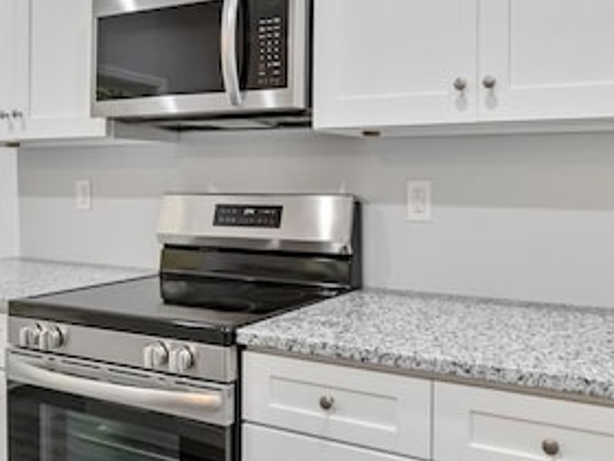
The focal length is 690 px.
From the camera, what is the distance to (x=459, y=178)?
197 centimetres

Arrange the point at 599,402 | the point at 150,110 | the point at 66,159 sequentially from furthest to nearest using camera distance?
the point at 66,159 > the point at 150,110 > the point at 599,402

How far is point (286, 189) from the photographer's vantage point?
2273mm

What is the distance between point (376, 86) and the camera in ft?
5.72

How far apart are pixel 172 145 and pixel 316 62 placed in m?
0.89

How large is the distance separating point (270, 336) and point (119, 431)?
52 cm

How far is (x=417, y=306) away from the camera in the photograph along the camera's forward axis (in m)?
1.85

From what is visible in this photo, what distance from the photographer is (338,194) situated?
212 cm

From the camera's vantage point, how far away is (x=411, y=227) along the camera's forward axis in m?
2.05

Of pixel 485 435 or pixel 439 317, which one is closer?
pixel 485 435

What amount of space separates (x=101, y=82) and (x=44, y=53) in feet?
1.16

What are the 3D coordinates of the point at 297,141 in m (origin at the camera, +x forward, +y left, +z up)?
(2.25, 0.03, 0.30)

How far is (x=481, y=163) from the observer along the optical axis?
193cm

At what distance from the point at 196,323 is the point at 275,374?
225mm

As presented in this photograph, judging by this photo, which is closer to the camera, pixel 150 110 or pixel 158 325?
pixel 158 325

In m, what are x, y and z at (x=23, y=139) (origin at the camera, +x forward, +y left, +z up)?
(2.48, 0.99, 0.33)

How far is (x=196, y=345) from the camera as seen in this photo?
162 centimetres

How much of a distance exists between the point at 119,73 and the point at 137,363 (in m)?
0.92

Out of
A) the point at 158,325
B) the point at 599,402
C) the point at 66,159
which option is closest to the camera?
the point at 599,402

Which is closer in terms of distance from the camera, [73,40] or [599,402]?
[599,402]

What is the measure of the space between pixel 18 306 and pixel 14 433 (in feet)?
1.16

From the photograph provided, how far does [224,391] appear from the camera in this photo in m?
1.60

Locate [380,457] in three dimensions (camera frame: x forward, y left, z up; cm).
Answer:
(144, -15, -46)
